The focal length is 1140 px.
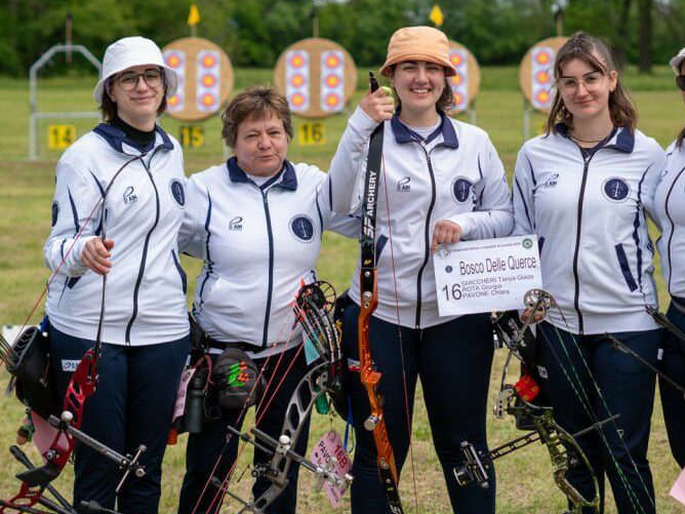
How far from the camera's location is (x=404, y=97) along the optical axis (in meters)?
3.26

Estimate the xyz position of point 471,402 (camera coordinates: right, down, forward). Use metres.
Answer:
(0.38, 0.43, 3.34)

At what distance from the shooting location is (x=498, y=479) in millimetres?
4690

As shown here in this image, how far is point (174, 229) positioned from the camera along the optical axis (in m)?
3.35

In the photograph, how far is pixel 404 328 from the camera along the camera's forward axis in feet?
10.9

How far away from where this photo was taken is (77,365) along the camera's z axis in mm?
3272

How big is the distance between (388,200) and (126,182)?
0.73 meters

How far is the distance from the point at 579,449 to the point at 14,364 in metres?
1.62

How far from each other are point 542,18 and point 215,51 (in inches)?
1980

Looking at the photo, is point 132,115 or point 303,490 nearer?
point 132,115

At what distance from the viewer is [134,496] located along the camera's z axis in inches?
135

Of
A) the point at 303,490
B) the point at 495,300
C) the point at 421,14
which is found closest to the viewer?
the point at 495,300

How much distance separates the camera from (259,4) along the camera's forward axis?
68174mm

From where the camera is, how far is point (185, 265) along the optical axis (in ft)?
32.5

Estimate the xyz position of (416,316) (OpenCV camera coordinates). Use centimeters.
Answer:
(22, 17, 329)

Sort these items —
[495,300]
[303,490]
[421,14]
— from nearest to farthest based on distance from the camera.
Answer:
[495,300]
[303,490]
[421,14]

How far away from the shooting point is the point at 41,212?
13193mm

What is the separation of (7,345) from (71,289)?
24 cm

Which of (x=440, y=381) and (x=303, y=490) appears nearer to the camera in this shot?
(x=440, y=381)

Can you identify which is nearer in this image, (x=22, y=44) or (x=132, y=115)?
(x=132, y=115)

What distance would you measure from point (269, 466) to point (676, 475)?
2.18 meters

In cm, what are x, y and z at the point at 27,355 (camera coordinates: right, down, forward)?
(-88, 27, 326)

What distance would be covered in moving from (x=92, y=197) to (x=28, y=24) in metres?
56.6
